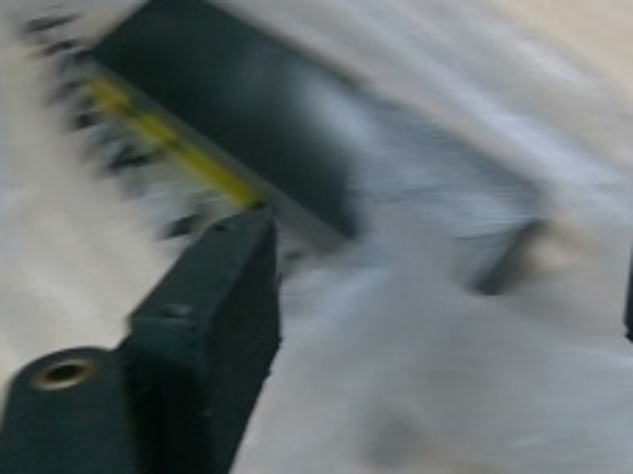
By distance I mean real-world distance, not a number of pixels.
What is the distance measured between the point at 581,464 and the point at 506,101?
5.75 inches

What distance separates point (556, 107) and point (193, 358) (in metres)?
0.220

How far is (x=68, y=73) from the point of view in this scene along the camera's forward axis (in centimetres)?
32.2

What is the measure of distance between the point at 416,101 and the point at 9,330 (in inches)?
7.62

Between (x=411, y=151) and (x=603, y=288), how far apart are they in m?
0.086

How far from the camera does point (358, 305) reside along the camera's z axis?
0.756ft

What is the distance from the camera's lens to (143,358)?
0.239 ft

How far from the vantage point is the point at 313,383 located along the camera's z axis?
224mm

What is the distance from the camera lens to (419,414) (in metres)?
0.209

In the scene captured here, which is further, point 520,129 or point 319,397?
point 520,129

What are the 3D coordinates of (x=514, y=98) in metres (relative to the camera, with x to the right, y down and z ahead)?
(0.085, -0.060, 0.251)

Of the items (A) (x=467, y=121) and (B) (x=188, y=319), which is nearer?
(B) (x=188, y=319)

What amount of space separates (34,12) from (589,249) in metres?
0.312

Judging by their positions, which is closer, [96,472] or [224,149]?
[96,472]

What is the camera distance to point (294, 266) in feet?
0.768

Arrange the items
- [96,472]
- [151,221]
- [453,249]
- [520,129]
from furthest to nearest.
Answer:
[151,221], [520,129], [453,249], [96,472]

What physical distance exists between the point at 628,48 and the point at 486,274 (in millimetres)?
130

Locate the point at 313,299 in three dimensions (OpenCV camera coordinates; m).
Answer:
(0.000, 0.024, 0.234)

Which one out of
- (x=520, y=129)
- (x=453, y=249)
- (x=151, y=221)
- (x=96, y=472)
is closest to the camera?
(x=96, y=472)

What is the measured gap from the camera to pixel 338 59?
0.926 feet

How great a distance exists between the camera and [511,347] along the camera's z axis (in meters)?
0.210

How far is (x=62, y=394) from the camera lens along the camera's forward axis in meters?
0.067

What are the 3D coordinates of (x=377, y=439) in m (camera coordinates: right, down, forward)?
(0.022, 0.069, 0.209)
